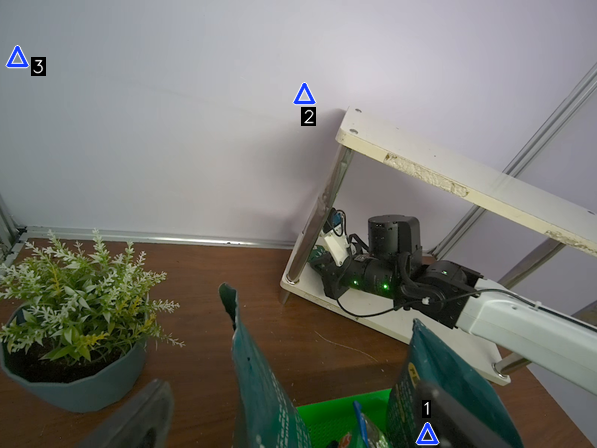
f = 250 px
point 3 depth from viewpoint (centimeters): 34.7
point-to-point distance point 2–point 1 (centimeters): 49.2
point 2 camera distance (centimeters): 48.0
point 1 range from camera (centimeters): 8.4
